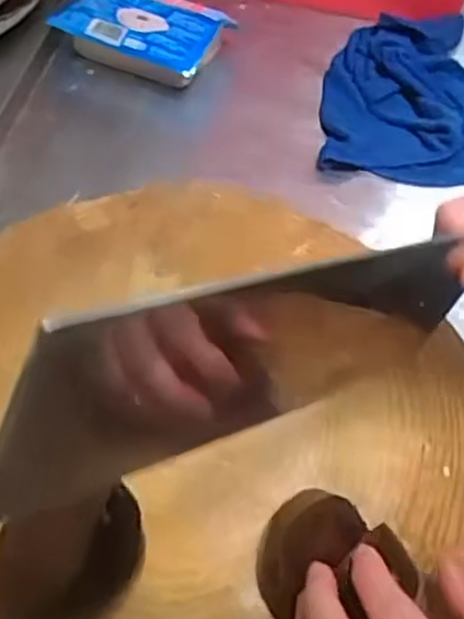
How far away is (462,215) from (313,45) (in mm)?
503

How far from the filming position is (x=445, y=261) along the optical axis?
30.6 cm

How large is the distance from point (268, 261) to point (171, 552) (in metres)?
0.191

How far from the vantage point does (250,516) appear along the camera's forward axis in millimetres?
394

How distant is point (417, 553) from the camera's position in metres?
0.397

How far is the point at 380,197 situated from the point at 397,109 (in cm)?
9.5

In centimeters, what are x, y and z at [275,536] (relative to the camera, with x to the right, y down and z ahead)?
(2.0, 10.7, 36.5)

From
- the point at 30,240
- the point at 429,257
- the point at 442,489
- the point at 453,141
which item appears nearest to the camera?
the point at 429,257

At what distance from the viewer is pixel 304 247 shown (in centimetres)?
48.9

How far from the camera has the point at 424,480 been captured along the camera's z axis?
0.412 metres

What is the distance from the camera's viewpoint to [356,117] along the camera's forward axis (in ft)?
2.240

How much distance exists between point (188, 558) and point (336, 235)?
0.740 feet

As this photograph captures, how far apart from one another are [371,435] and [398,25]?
0.477m

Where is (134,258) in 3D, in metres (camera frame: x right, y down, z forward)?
(-0.063, -0.034, 0.471)

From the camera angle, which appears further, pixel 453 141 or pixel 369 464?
pixel 453 141

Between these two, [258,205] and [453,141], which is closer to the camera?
[258,205]

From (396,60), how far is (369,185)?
0.140 meters

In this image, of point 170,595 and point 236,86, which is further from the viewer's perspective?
point 236,86

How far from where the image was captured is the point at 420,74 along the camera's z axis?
70.3 centimetres

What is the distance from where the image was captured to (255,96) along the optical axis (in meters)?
0.694

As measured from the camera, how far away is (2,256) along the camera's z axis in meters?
0.461

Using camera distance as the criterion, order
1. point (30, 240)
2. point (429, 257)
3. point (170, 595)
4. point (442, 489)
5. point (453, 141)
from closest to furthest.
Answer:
point (429, 257) → point (170, 595) → point (442, 489) → point (30, 240) → point (453, 141)

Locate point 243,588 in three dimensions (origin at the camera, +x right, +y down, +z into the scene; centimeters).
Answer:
(0.5, 13.5, 37.8)
